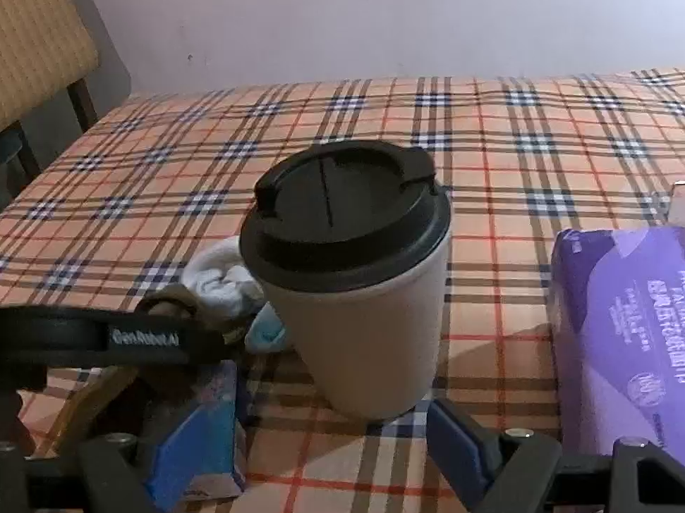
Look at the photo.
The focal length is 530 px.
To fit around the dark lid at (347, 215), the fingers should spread 8.5 centimetres.
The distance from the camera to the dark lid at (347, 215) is 19.3 centimetres.
